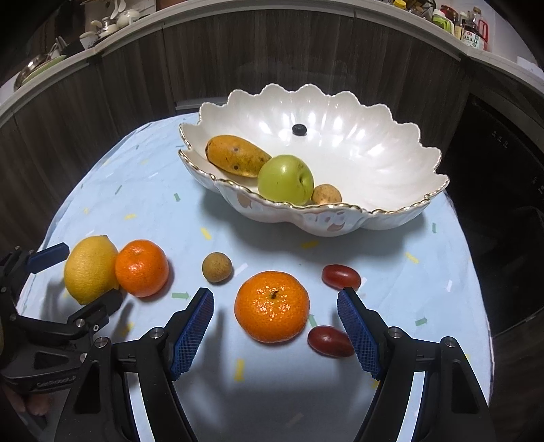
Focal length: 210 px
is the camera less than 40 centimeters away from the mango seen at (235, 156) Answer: Yes
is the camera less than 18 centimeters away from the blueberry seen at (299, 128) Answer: No
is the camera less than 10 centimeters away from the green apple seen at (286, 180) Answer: No
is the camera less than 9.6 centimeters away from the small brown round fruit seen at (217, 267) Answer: No
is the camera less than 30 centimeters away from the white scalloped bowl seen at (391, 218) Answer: Yes
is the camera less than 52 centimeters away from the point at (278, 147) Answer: Yes
